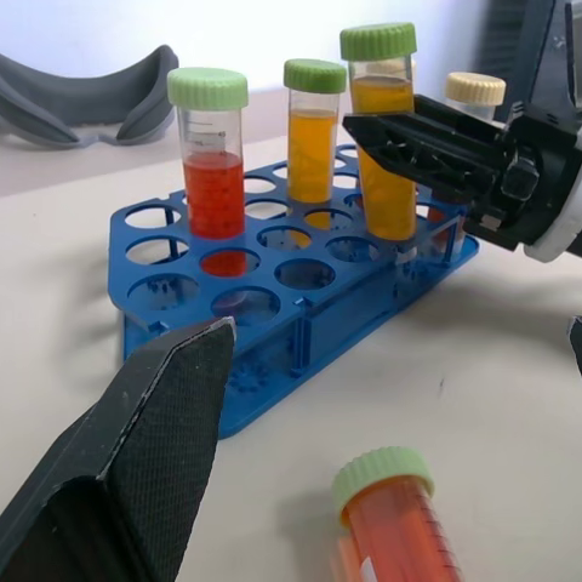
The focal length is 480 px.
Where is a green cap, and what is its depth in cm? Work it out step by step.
Position in the image: (195, 87)
Edges: (167, 89), (246, 89)
Size in the image = 246 - 167 = 79 px
Physical size ~ 3.2 cm
Depth = focal length * physical size / size in the image = 480 * 3.2 / 79 = 19.4 cm
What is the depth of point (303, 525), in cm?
16.3
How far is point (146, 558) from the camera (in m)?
0.062
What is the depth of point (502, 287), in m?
0.310
